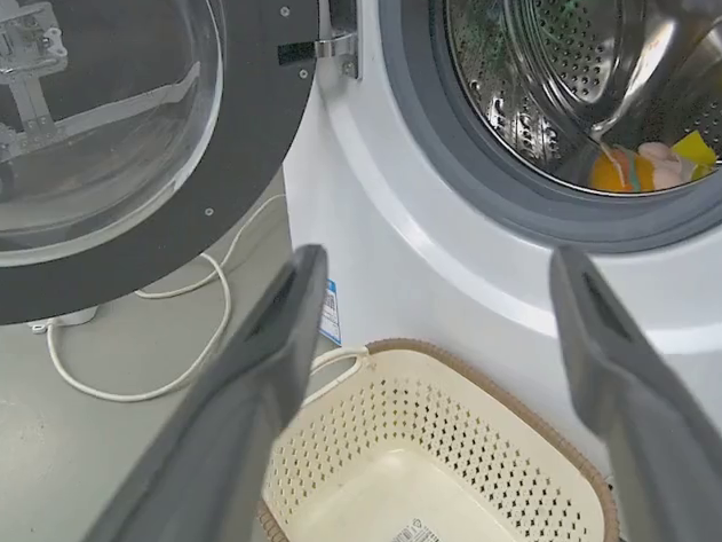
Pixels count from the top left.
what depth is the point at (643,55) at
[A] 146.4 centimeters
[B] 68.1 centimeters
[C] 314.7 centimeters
B
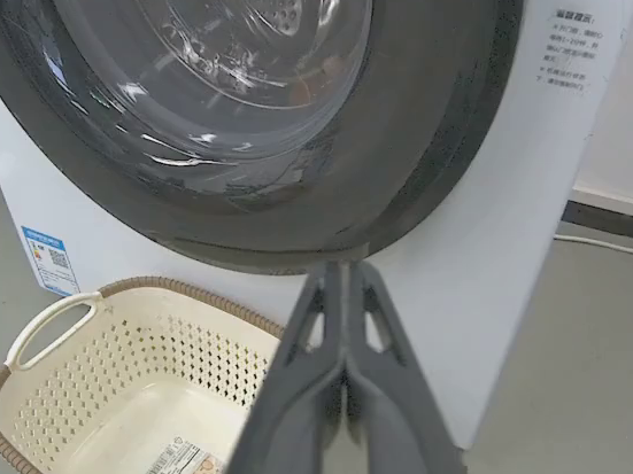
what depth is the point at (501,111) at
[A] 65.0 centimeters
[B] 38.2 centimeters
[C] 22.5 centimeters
B
